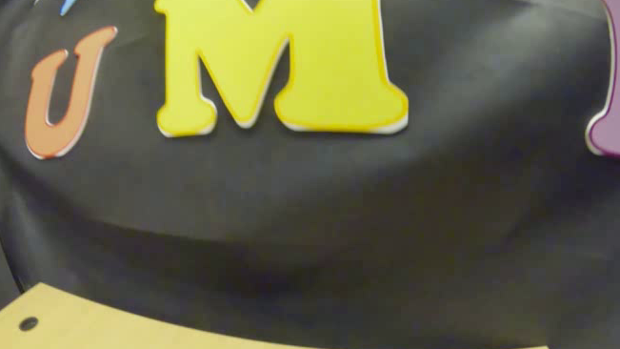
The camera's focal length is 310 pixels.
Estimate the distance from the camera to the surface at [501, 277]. Around 33.1 cm
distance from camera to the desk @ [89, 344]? Around 33.4 cm
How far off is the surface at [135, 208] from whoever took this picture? Around 44.3 cm
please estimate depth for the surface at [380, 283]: Around 38.0 cm
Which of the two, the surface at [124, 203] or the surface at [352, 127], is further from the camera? The surface at [124, 203]
